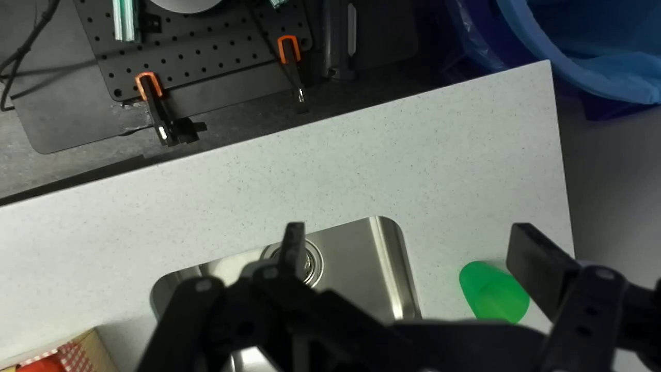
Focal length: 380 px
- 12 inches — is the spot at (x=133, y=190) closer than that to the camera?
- no
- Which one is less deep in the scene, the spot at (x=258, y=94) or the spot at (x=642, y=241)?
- the spot at (x=258, y=94)
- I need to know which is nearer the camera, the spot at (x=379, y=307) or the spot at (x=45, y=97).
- the spot at (x=45, y=97)
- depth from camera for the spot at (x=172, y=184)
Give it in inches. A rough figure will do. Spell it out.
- twenty inches
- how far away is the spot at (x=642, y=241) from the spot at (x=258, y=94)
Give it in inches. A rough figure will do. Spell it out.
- thirty inches
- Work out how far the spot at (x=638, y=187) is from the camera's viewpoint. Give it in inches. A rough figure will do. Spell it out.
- twenty-eight inches
